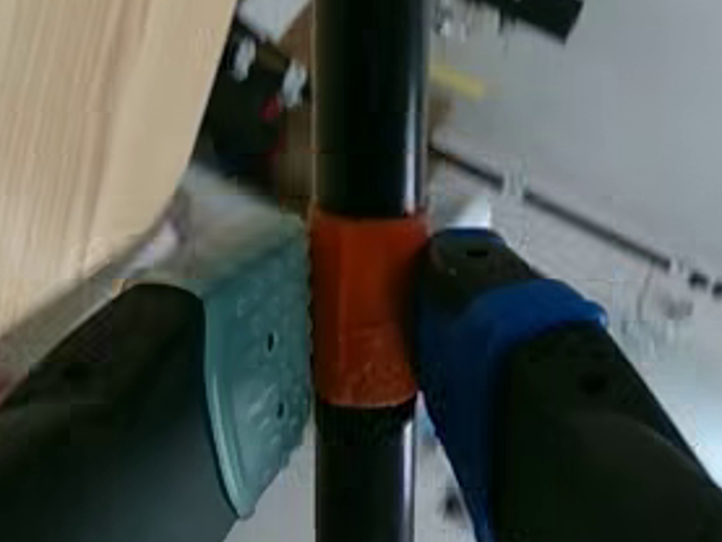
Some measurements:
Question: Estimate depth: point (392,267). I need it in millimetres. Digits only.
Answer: 120

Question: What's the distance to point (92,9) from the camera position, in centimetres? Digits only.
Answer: 34.7

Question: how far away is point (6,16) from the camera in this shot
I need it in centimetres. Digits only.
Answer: 30.7

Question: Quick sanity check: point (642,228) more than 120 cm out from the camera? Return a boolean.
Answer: True

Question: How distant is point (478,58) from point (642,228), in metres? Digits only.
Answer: 0.602

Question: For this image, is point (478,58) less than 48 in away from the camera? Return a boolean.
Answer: False

